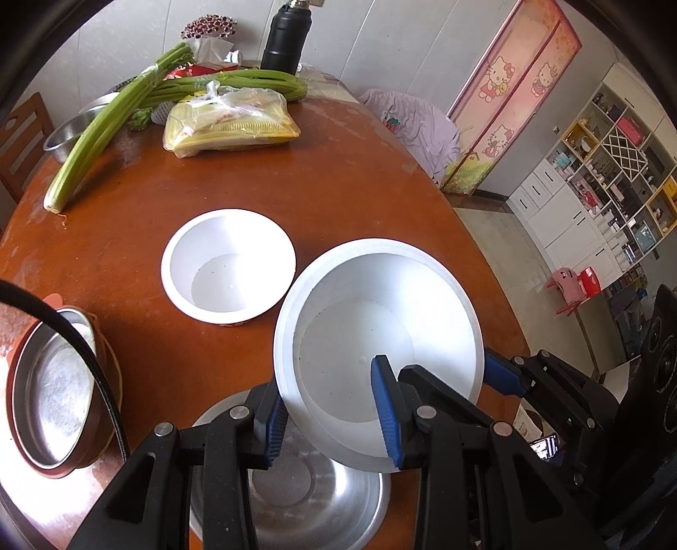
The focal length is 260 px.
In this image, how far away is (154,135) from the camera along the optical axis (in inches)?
12.34

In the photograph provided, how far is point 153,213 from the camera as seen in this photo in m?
0.24

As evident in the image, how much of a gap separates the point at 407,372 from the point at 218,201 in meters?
0.28

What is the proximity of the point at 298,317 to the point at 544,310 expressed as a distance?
8.217ft

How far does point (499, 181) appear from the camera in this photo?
2064 mm

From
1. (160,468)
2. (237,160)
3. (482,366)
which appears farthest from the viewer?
(237,160)

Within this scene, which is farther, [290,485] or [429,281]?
[290,485]

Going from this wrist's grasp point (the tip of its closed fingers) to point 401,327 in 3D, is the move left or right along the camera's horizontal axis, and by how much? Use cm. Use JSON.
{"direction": "right", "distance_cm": 4.1}

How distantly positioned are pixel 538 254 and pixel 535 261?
0.21 metres

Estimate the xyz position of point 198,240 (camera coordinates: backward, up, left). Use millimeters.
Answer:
(-204, 50, 121)

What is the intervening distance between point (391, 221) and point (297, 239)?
0.475ft

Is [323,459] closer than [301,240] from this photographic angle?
Yes

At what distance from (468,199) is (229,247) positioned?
2.49 m

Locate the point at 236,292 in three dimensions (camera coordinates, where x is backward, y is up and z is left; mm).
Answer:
(-226, 3, 91)

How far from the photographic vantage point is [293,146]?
0.38 m

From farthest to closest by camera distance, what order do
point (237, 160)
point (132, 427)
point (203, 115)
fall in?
point (237, 160) > point (203, 115) > point (132, 427)

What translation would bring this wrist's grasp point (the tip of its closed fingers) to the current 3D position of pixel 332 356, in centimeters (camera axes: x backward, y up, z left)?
(-1.3, 0.1, 0.2)

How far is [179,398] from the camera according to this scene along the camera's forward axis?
0.17 m

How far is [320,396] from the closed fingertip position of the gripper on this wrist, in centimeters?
2.0

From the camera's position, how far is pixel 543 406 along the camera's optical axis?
0.10 metres

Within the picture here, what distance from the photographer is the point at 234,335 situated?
8.41 inches

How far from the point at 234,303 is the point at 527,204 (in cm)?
316.6

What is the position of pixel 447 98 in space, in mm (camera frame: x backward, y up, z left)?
(-1088, 1156, -652)

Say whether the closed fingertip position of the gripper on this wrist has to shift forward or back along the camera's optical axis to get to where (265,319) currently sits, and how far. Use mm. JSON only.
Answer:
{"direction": "forward", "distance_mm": 99}

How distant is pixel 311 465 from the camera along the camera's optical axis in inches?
6.97

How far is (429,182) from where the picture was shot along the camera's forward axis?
1.501ft

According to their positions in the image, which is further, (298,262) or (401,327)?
(298,262)
